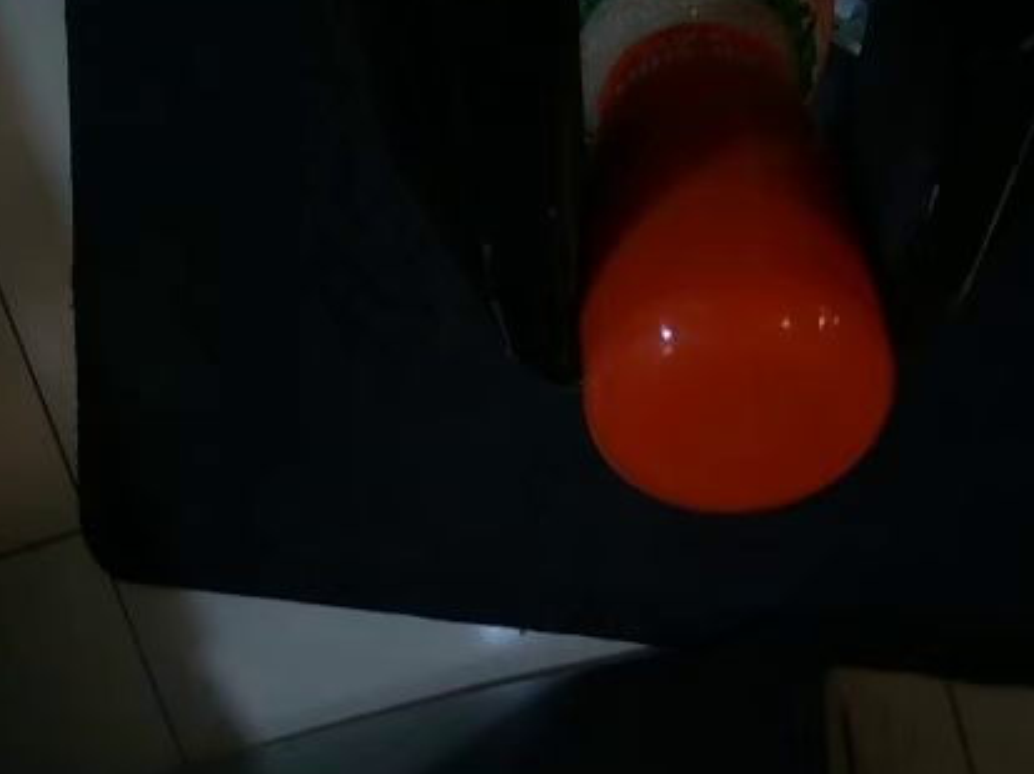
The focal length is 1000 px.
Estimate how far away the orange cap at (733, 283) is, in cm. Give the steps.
Real size ≈ 2.1 cm
Edges: (590, 283), (872, 283)
Size in the image = 872 − 590 = 282 px
Depth = focal length × real size / size in the image = 1000 × 2.1 / 282 = 7.4 cm
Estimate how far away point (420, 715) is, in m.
0.72
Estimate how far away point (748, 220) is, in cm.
7.2
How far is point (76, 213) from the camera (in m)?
0.70
